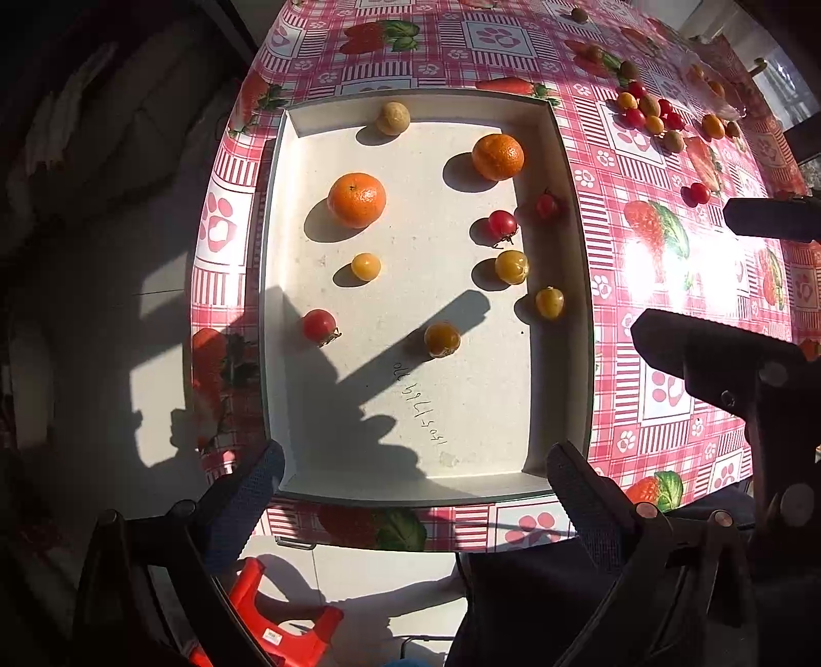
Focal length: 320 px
> Width of the red cherry tomato at pixel 320,330 greater than 0.04 m?
no
> Work out how far the white tray at pixel 343,406 is from the camera's viewpoint.
0.217 m, roughly.
